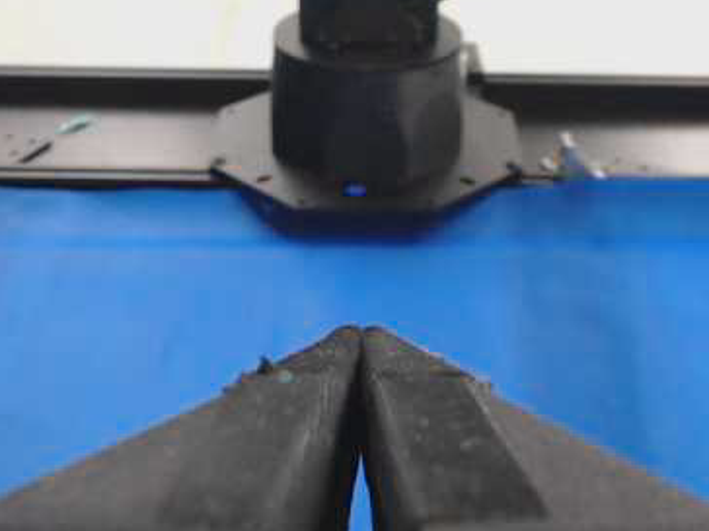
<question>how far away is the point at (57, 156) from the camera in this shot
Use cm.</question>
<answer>approximately 84.8 centimetres</answer>
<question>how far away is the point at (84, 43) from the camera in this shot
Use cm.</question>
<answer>approximately 247.0 centimetres</answer>
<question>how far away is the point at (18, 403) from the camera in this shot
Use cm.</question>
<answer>approximately 61.4 centimetres</answer>
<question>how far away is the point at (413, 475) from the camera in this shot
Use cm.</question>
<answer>approximately 10.6 centimetres</answer>
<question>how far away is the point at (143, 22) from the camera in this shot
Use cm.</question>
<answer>approximately 257.9 centimetres</answer>
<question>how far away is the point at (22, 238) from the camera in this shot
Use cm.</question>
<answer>approximately 75.1 centimetres</answer>
